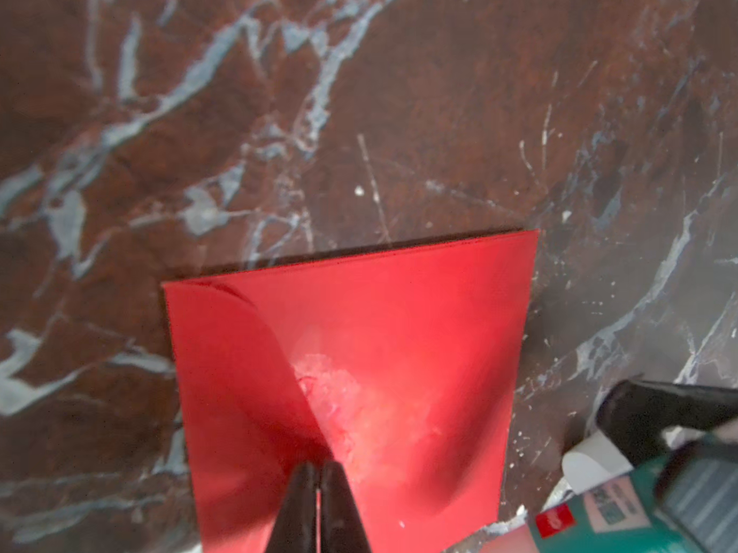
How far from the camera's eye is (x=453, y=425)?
0.123m

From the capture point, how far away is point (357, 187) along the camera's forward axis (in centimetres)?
8.6

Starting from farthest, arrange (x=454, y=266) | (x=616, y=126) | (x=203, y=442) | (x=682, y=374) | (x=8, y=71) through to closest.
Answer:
(x=682, y=374), (x=616, y=126), (x=454, y=266), (x=203, y=442), (x=8, y=71)

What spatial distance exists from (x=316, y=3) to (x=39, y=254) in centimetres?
6.8

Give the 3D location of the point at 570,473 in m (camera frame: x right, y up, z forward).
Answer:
(0.086, -0.081, 0.172)

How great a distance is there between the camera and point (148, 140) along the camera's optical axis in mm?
60

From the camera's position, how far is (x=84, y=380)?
6.3cm

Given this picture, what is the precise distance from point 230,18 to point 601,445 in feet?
0.642

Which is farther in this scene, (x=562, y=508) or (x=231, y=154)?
(x=562, y=508)

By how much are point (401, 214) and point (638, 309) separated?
0.141 metres

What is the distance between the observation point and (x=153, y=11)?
57mm

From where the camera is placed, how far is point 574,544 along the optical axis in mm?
101

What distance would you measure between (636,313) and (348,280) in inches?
5.97

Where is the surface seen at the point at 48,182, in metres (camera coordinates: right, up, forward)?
(-0.054, 0.015, 0.053)

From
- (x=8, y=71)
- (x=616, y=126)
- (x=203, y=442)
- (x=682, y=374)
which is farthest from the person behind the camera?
(x=682, y=374)

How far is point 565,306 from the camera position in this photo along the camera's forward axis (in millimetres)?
147

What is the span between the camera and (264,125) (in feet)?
0.233

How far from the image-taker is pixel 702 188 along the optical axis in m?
0.183

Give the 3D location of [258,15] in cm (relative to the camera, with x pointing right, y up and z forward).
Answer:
(-2.1, 4.6, 6.6)

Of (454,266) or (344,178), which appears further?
(454,266)

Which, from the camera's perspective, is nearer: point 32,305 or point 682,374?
point 32,305

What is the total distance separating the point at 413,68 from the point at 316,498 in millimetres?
97

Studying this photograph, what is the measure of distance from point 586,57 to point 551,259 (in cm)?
5.9
